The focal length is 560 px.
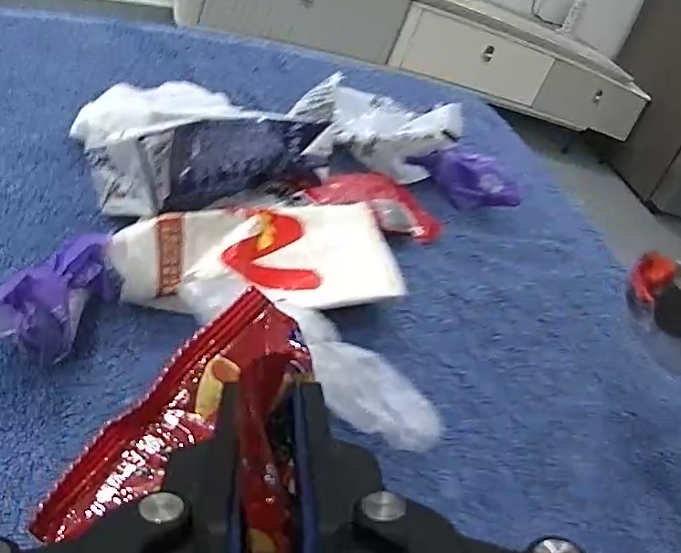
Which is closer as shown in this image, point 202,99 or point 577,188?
point 202,99

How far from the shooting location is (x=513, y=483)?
0.241m

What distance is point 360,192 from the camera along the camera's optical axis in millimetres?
341

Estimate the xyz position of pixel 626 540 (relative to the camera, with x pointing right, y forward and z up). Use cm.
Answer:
(14.9, 23.7, -13.4)

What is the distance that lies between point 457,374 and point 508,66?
67.96 inches

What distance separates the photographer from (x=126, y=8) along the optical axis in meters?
1.535

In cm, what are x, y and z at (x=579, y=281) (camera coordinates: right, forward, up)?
(18.1, 39.7, -0.5)

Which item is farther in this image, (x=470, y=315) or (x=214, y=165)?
(x=470, y=315)

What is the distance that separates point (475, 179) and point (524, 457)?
0.691 feet

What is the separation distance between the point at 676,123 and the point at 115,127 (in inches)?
88.49

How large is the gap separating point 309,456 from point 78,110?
0.315 metres

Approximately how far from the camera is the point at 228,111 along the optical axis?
1.182 feet

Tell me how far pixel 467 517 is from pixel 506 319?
0.141 m

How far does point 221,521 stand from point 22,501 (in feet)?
0.394

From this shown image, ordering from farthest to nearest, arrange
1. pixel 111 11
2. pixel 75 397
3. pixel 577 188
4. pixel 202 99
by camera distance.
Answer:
pixel 577 188 > pixel 111 11 > pixel 202 99 > pixel 75 397

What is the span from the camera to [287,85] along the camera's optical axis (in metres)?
0.462

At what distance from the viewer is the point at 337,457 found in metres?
0.099

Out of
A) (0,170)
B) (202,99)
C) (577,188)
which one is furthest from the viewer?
(577,188)

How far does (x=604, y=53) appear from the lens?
2143 mm

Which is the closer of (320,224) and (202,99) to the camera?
(320,224)

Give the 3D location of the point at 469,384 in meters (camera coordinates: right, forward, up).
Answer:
(0.066, 0.278, -0.055)

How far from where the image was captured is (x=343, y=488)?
0.300ft

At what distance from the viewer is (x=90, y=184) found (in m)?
0.280
